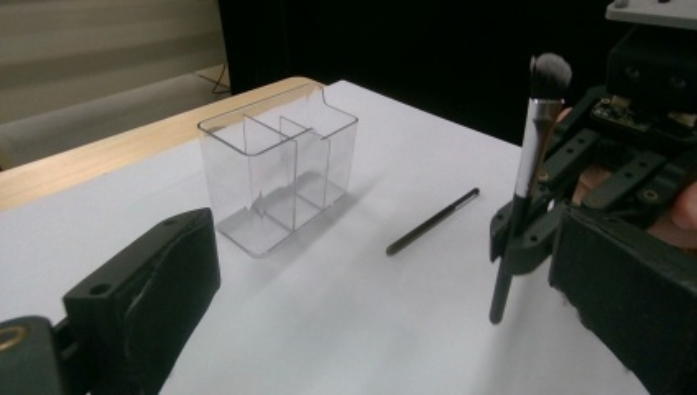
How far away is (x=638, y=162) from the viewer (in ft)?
0.566

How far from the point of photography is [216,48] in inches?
61.72

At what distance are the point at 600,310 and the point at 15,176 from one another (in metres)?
0.495

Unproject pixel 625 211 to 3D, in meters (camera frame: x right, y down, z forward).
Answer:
(0.130, 0.006, 0.167)

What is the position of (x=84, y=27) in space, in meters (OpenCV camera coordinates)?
(-0.861, -0.556, 1.151)

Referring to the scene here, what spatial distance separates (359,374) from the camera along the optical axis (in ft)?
0.755

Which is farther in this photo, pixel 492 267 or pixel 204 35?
pixel 204 35

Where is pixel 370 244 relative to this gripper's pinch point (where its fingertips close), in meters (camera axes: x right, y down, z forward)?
(0.010, 0.034, 0.210)

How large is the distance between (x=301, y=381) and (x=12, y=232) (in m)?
0.261

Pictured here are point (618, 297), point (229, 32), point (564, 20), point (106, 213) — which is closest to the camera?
point (618, 297)

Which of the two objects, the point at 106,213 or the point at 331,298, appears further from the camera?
the point at 106,213

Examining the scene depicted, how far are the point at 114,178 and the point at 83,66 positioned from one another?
45.67 inches

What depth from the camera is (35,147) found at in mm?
1310

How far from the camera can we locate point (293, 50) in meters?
1.182

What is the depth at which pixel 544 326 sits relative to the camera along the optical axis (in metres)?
0.276

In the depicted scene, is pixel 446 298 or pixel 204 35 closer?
pixel 446 298

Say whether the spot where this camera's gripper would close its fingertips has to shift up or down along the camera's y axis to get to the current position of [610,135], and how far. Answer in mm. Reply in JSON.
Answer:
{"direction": "up", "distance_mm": 41}

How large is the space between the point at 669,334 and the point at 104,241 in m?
0.341

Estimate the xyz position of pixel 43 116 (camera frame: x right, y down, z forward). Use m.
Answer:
(-1.164, -0.313, 1.348)

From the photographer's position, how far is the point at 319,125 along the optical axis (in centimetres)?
35.2

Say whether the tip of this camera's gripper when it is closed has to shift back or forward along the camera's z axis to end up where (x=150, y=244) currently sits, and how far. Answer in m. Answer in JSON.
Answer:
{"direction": "back", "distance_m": 0.044}

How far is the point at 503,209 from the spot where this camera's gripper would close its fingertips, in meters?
0.097

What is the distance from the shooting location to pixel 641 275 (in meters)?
0.066

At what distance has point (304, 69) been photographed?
120.0 centimetres

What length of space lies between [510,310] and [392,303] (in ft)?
0.316

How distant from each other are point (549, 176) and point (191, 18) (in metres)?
1.609

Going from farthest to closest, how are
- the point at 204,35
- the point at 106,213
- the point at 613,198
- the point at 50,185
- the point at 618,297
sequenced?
1. the point at 204,35
2. the point at 50,185
3. the point at 106,213
4. the point at 613,198
5. the point at 618,297
